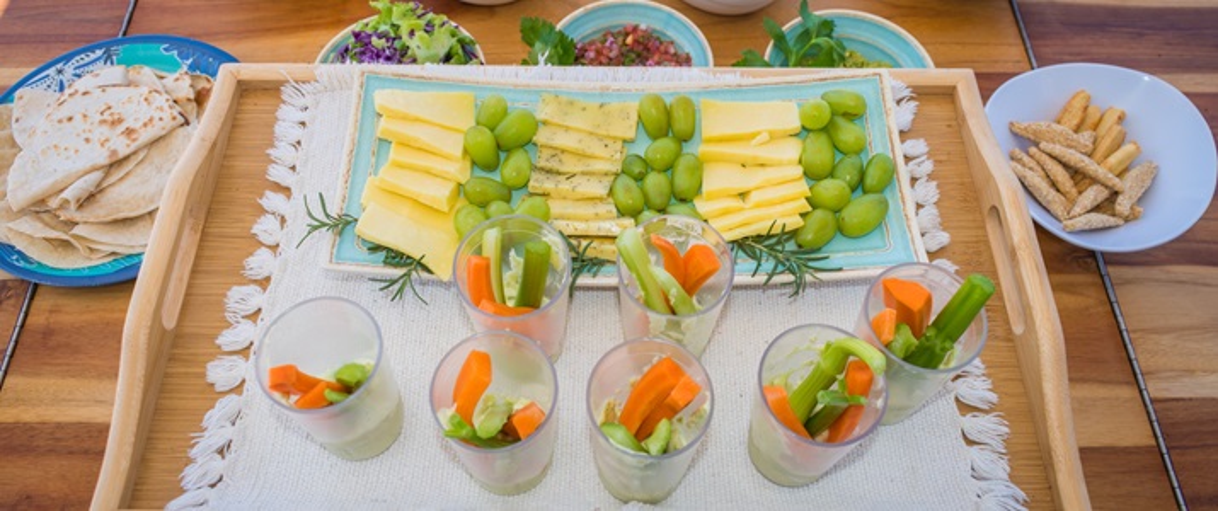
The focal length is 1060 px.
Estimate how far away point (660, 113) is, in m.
0.659
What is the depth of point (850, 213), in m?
0.628
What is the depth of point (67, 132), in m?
0.745
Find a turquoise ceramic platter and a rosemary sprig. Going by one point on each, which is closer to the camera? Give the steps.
Turquoise ceramic platter: pixel (528, 94), depth ~ 68.6 cm
Rosemary sprig: pixel (781, 258), depth ~ 61.7 cm
Compare the depths: 61.7 < 68.6
Closer to the camera: rosemary sprig
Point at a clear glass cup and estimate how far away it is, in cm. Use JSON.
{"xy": [324, 355], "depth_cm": 56.0}
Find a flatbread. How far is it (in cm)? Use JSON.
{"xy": [135, 184], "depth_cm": 73.2}
